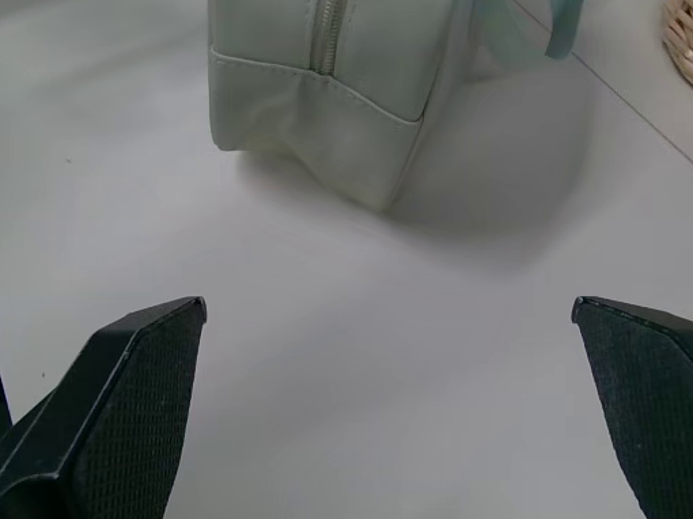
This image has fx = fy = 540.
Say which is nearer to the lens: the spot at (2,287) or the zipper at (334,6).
zipper at (334,6)
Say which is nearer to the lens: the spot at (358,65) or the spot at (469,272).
spot at (358,65)
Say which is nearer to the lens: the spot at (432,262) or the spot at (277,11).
spot at (277,11)
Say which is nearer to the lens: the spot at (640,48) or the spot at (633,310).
spot at (633,310)
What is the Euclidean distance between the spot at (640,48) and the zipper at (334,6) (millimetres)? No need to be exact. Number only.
287
